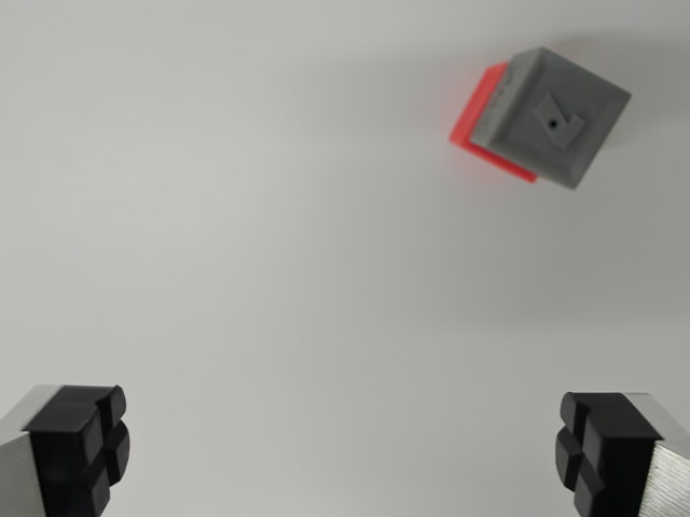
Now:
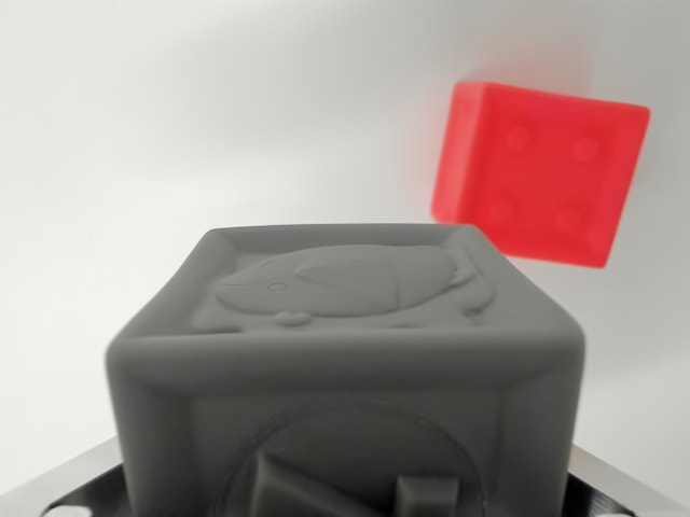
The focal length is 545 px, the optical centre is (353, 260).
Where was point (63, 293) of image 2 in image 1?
[213, 110]
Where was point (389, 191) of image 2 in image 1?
[429, 115]
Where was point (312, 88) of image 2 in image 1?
[408, 39]
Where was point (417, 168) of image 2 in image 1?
[450, 108]
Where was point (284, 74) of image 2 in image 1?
[395, 26]
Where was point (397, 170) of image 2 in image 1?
[438, 105]
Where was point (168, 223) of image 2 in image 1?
[294, 89]
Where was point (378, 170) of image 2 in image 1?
[428, 101]
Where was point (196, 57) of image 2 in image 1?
out of view
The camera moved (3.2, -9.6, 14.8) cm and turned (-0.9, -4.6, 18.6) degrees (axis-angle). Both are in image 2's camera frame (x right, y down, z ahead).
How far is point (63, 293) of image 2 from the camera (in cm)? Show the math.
Match in image 1: (213, 110)
Lens distortion: small
Without the rotation = (213, 110) rotated by (0.9, 4.6, -18.6) degrees = (217, 149)
Parallax in x = 217 − 63 = 154 px
Pixels from centre = 217 − 353 = -136 px
Depth = (focal length × move right − pixels from centre × move ahead) / parallax = (545 × 3.2 − (-136) × 14.8) / 154 = (1744 − (-2012.8)) / 154 = 3756.8 / 154 = 24.4 cm
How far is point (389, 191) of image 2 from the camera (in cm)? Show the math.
Match in image 1: (429, 115)
Lens distortion: small
Without the rotation = (429, 115) rotated by (0.9, 4.6, -18.6) degrees = (421, 80)
Parallax in y = 80 − 191 = -111 px
Pixels from centre = 80 − 260 = -180 px
Depth = (focal length × move down − pixels from centre × move ahead) / parallax = (545 × (-9.6) − (-180) × 14.8) / (-111) = (-5232 − (-2664)) / (-111) = -2568 / (-111) = 23.1 cm
